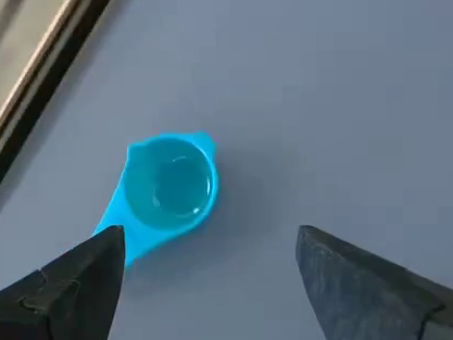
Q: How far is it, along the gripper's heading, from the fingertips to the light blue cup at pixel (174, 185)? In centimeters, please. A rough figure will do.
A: about 15 cm
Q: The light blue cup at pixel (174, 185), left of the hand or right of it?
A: left
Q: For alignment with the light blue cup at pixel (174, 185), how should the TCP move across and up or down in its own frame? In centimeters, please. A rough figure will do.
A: left 1 cm / down 4 cm
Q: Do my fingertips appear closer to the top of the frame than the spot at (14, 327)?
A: yes
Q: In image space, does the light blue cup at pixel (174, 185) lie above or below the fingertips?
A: above
